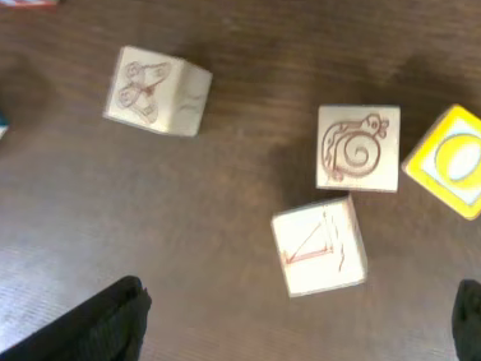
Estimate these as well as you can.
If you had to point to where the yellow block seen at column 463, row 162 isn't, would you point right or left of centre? Left
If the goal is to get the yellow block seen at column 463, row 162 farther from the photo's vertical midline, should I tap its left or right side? Left
